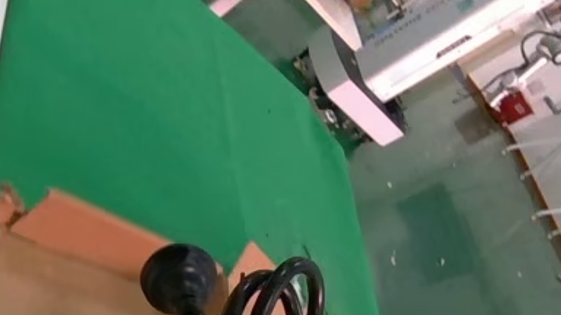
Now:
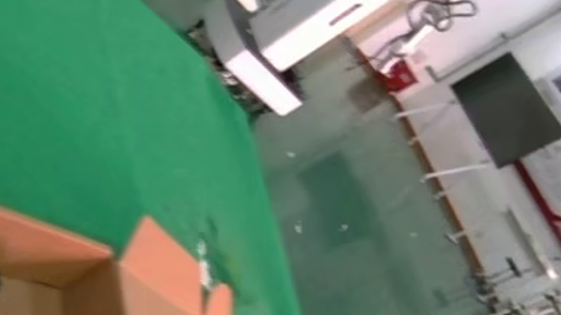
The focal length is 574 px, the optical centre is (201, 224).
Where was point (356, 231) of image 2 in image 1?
[455, 266]
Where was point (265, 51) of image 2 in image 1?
[369, 82]
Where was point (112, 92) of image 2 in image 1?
[226, 132]
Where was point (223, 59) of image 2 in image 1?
[326, 88]
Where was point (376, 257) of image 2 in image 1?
[477, 295]
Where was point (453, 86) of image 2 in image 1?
out of view
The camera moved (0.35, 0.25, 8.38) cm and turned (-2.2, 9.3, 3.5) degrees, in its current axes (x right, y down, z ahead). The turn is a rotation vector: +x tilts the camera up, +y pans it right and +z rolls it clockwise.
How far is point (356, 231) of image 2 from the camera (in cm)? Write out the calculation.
In image 1: (455, 266)
Lens distortion: small
Corrected for the turn = (455, 266) rotated by (2.2, -9.3, -3.5) degrees = (351, 230)
Disparity in x = 351 - 356 = -5 px, too small to triangulate
Depth by eye ≈ 421.1 cm
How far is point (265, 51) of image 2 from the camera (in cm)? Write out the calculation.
In image 1: (369, 82)
Lens distortion: small
Corrected for the turn = (369, 82) rotated by (2.2, -9.3, -3.5) degrees = (264, 56)
Disparity in y = 56 - 51 = 5 px, too small to triangulate
Depth by eye ≈ 277.3 cm
